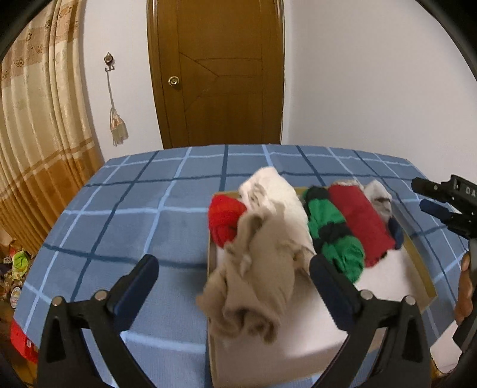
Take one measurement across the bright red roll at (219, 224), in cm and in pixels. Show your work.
Physical size ≈ 6.3 cm
Opposite edges: (213, 242), (231, 196)
Size in the image = √((231 − 213)² + (242 − 196)²) = 49 px
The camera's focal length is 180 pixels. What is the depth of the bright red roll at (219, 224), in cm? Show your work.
Depth = focal length × physical size ÷ size in the image = 180 × 6.3 ÷ 49 = 23.1 cm
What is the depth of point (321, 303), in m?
0.172
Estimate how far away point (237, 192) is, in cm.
29.3
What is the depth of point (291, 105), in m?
1.226
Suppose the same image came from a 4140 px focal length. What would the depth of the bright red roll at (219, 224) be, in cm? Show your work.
Depth = focal length × physical size ÷ size in the image = 4140 × 6.3 ÷ 49 = 532.3 cm
